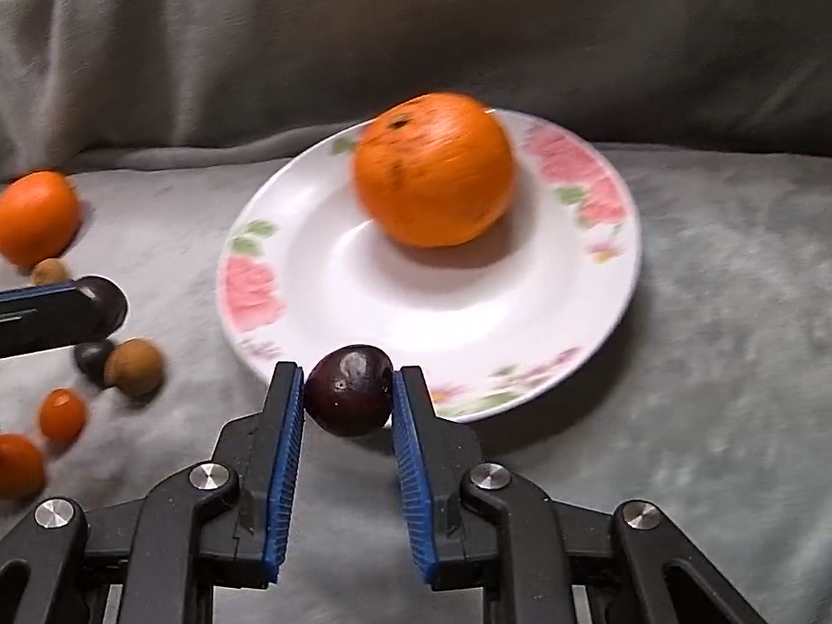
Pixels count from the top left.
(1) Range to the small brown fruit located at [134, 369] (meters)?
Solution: 0.212 m
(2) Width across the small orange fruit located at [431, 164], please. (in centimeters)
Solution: 6.7 cm
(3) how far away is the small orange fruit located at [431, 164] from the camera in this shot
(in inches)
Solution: 7.6 in
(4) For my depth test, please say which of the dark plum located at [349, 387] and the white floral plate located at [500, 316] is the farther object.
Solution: the white floral plate
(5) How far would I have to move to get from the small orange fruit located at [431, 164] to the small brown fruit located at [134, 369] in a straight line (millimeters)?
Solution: 157 mm
